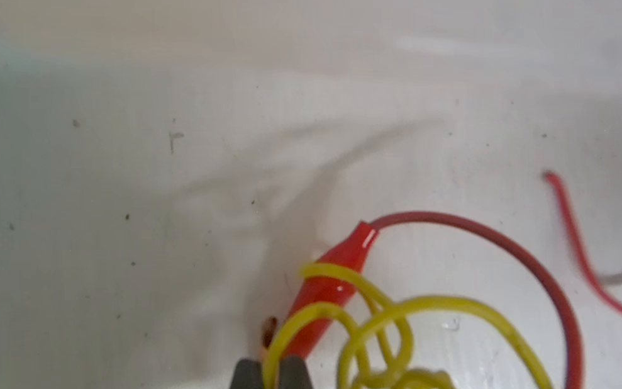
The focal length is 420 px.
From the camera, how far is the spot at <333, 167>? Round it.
0.14 m
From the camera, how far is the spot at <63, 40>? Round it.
0.11 m
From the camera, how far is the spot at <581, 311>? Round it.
0.16 m
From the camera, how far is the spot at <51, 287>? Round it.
0.12 m
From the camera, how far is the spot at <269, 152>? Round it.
0.13 m
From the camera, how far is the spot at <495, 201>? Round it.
0.15 m
